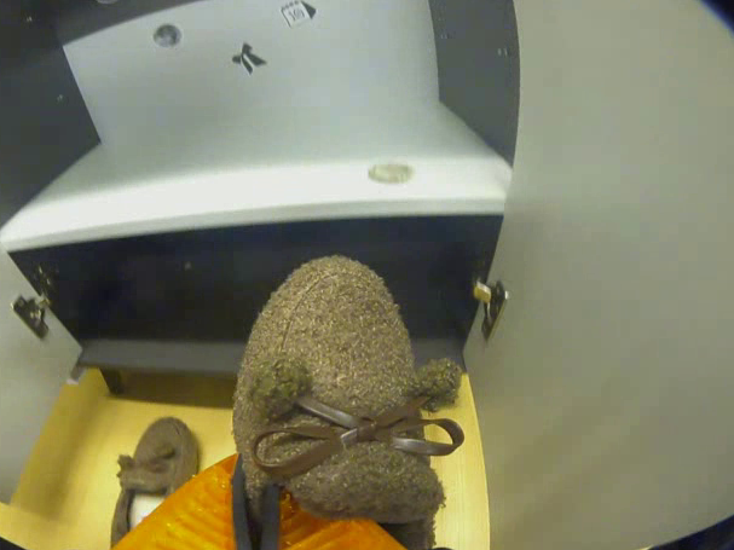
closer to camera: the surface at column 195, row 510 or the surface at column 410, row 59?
the surface at column 195, row 510
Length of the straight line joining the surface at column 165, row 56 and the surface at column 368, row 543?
~570 millimeters
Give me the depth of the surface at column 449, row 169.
~288 millimeters
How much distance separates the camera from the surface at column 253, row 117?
~464 millimeters
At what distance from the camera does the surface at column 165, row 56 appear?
~384 millimeters
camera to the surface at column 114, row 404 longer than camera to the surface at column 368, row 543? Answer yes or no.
yes
